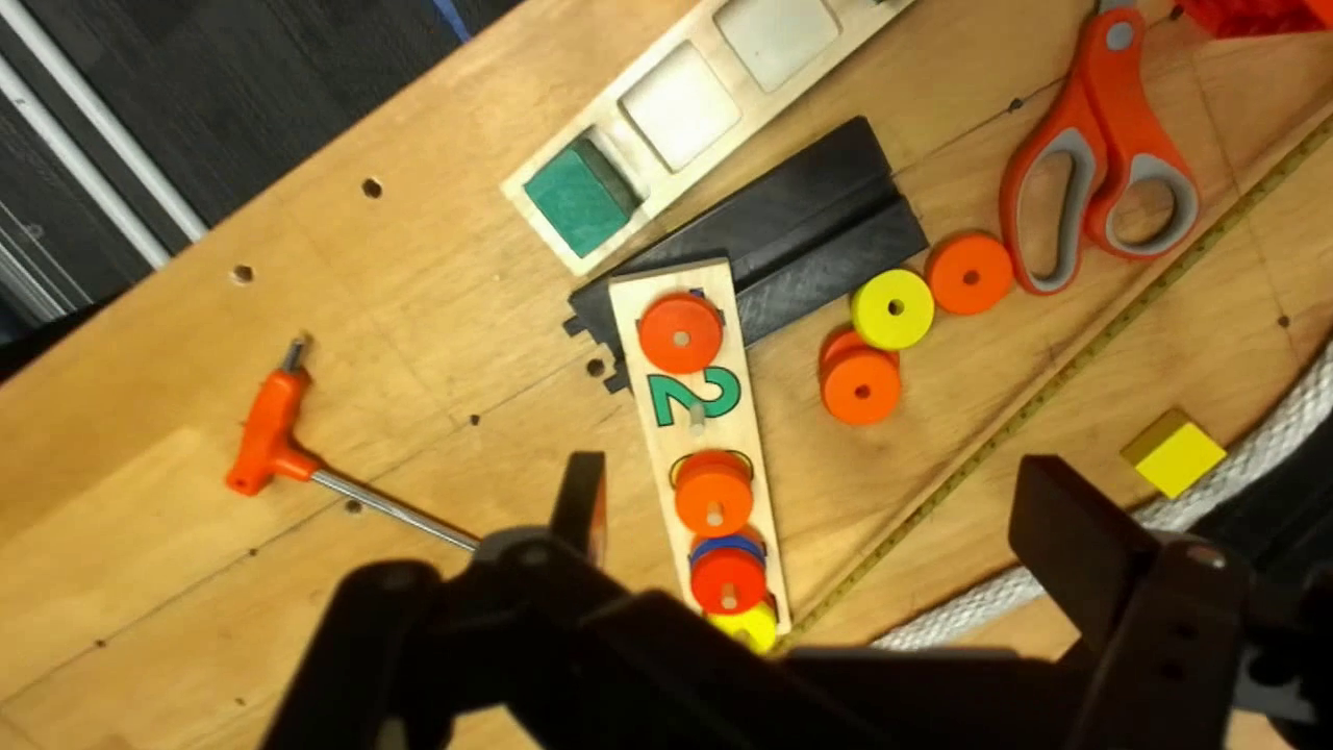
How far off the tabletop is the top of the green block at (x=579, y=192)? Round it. Approx. 4 centimeters
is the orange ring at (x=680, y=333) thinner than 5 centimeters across Yep
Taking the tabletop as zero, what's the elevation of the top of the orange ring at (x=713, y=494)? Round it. Approx. 5 centimeters
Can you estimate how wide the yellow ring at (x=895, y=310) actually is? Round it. Approx. 4 centimeters
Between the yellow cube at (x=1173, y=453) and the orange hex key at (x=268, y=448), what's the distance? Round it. Approx. 44 centimeters
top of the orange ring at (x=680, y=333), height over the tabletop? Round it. Approx. 4 centimeters
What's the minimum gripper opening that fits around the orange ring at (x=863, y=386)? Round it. Approx. 4 centimeters
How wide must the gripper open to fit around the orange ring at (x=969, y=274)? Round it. Approx. 4 centimeters
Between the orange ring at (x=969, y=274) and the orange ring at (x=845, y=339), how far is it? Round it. Approx. 6 centimeters
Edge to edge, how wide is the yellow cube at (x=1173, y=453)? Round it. Approx. 3 centimeters
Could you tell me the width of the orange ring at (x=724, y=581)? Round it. Approx. 4 centimeters
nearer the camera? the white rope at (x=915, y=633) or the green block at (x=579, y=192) The green block
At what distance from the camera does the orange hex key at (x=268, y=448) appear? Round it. Approx. 38 centimeters
